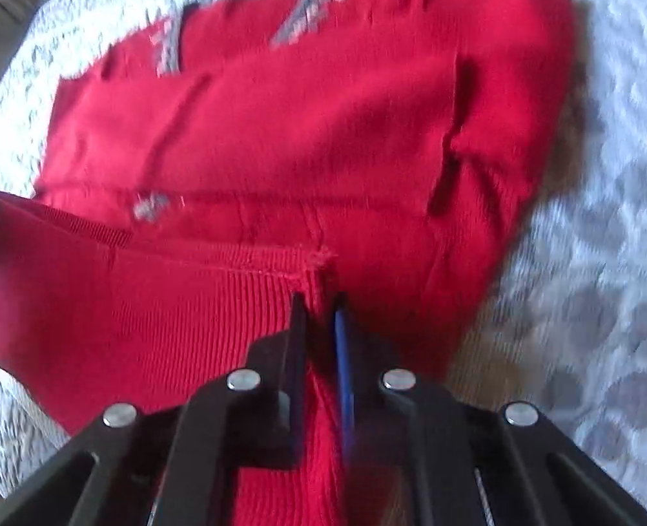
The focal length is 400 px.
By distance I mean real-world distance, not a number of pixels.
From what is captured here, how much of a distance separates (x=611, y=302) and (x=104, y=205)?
1.113ft

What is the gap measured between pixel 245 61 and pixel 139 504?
28.7cm

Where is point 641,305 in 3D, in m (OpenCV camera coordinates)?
(0.132, 0.023, 0.125)

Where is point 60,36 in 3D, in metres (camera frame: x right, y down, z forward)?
(-0.452, -0.365, 0.477)

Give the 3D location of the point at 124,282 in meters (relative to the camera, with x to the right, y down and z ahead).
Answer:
(-0.094, 0.012, 0.171)

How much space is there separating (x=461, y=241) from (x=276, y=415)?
12.6cm

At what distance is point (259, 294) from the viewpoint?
0.15 m

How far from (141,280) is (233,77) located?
17.4 cm

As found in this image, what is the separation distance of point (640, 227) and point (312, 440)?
0.525ft

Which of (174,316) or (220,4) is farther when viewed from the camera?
(220,4)

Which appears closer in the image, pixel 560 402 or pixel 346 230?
pixel 560 402

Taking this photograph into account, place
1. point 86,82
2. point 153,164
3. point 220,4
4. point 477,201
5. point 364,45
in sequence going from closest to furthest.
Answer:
point 477,201 → point 364,45 → point 153,164 → point 220,4 → point 86,82

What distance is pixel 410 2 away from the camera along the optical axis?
21.7 centimetres

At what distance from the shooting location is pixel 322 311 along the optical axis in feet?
0.38

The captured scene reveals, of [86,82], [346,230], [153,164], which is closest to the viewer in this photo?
[346,230]

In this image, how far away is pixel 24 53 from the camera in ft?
1.78

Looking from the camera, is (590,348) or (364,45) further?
(364,45)

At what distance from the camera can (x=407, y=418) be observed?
72 mm

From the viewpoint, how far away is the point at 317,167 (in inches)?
8.20

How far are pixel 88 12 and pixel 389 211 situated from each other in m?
0.62

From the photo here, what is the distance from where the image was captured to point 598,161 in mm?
150

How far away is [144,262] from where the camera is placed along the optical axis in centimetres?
17.0

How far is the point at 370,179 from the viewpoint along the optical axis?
19.5 cm
